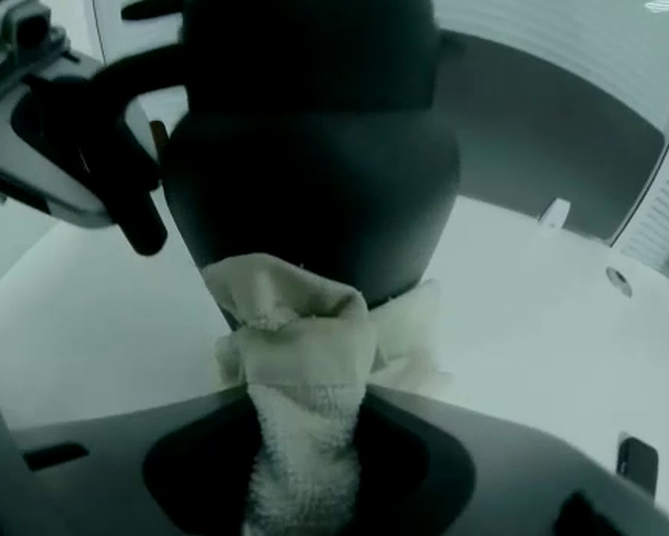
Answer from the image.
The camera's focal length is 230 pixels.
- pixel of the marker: not in view
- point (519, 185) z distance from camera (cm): 34.7
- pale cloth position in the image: (295, 392)
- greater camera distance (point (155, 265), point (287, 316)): point (155, 265)
